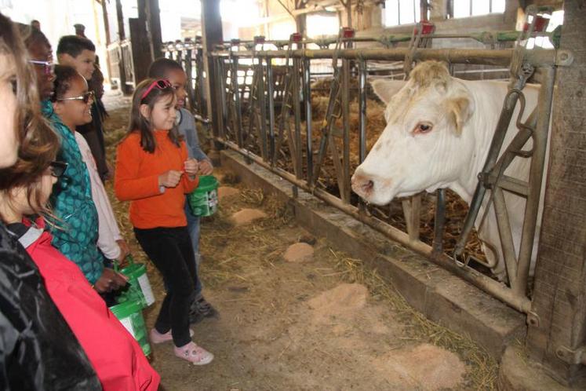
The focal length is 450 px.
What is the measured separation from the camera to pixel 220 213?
4.81m

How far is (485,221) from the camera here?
237cm

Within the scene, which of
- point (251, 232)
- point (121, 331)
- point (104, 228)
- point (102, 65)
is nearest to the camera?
point (121, 331)

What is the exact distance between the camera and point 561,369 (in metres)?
1.81

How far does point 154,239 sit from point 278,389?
1004 mm

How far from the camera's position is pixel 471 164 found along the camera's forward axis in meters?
2.32

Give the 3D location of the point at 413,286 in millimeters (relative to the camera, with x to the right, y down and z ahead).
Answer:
(748, 570, 2789)

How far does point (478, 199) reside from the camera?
6.97 ft

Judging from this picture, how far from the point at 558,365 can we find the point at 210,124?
6.07 meters

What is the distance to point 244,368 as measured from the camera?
8.04 feet

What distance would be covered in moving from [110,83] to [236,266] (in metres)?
21.8

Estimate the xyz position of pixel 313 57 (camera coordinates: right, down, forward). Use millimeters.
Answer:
(164, -1104, 3590)

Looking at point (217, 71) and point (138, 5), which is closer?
point (217, 71)

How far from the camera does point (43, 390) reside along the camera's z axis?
2.32 feet

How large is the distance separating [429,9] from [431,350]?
15.8 metres

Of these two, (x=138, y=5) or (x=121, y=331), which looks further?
(x=138, y=5)

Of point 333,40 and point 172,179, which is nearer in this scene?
point 172,179

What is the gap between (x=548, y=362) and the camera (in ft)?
6.11

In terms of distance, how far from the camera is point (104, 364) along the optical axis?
102 centimetres

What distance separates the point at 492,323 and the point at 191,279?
61.3 inches

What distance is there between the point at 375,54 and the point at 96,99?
2.44 meters

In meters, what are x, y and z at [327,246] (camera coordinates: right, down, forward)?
(0.29, 0.43, 3.79)

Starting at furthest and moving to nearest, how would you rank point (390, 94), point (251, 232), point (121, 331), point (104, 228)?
1. point (251, 232)
2. point (390, 94)
3. point (104, 228)
4. point (121, 331)
